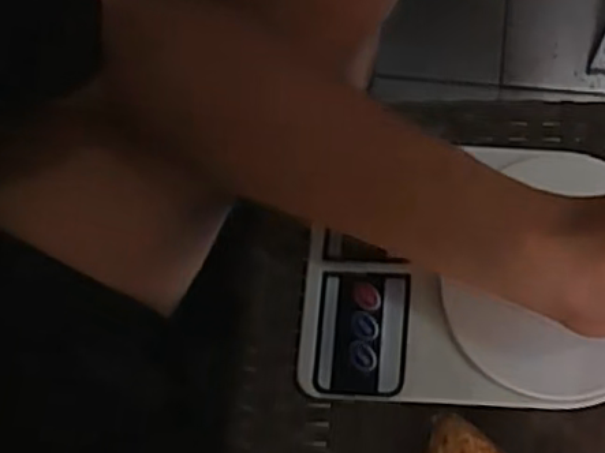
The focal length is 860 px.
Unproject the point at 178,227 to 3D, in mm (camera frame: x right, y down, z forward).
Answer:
(-66, 0, 500)

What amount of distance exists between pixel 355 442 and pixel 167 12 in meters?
0.224

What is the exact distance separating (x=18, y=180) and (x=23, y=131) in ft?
0.082

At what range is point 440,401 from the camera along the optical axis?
0.413 m

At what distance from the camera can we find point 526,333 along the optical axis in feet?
1.305

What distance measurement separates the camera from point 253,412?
455 millimetres

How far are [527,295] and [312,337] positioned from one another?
0.498 feet

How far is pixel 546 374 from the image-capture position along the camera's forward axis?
39.6 cm

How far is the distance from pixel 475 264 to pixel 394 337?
0.369 ft

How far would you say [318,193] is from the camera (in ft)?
1.228

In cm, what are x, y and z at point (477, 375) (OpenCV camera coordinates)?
(8.4, 7.2, 40.7)

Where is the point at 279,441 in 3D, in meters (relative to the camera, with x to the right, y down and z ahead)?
(-0.009, 0.107, 0.447)

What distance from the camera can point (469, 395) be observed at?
40.8 centimetres

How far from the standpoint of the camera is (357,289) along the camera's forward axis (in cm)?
43.4

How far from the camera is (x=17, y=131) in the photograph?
1.537ft

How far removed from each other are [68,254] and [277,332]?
0.395 ft

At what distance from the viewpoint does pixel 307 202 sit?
1.241 ft
